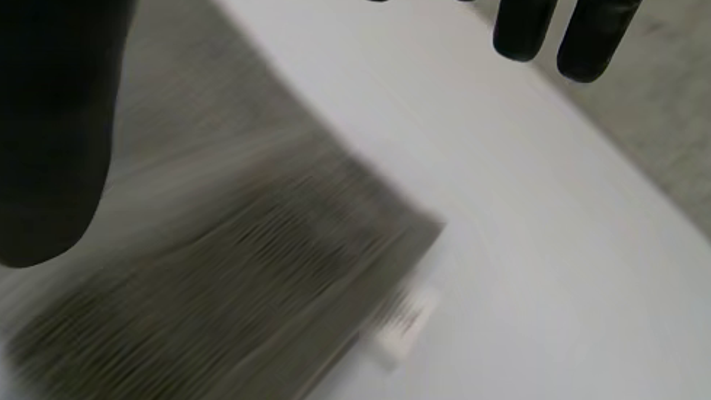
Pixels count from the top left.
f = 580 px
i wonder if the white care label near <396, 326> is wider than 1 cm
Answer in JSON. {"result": true}
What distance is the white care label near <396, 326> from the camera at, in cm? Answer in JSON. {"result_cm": 29.4}
